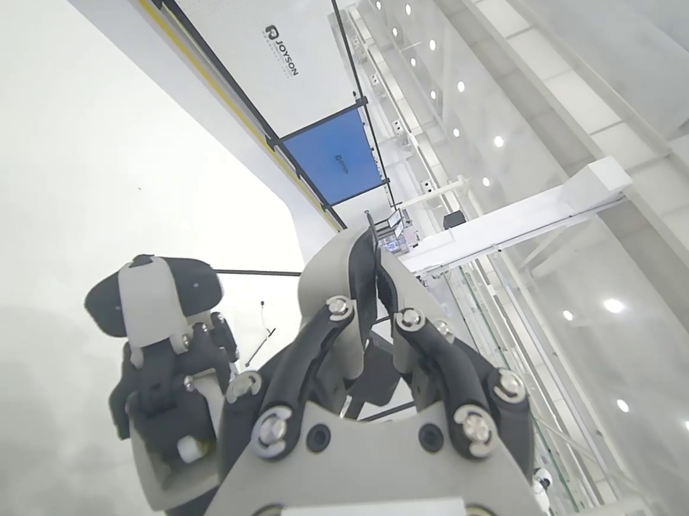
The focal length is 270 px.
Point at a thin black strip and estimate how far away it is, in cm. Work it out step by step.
Position in the image: (362, 101)
Edge pixels: (283, 141), (366, 99)
Span in pixels = √((366 - 283)² + (141 - 99)²) = 93 px
Actual span ≈ 86.3 cm
Distance from the camera = focal length · actual span / span in pixels = 270 · 86.3 / 93 = 250.5 cm
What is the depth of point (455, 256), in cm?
353.5
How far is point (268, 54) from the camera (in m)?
1.889
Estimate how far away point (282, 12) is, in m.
1.712
